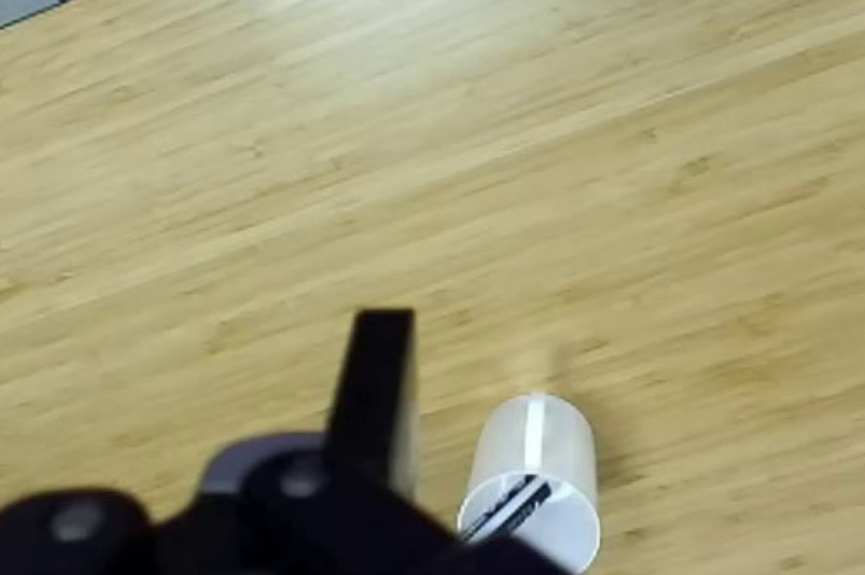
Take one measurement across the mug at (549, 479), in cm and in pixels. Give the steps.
Actual size ≈ 6.7 cm
Edges: (473, 455), (597, 495)
Size in pixels = sqrt((597 - 473)^2 + (495 - 455)^2) = 130 px
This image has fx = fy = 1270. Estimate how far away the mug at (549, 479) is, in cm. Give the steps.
Distance from the camera = focal length * actual size / size in pixels = 1270 * 6.7 / 130 = 65.5 cm
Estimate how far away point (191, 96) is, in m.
0.657
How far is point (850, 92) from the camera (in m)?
0.638
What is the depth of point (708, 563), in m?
0.758
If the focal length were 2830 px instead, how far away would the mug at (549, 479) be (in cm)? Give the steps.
Distance from the camera = focal length * actual size / size in pixels = 2830 * 6.7 / 130 = 145.9 cm
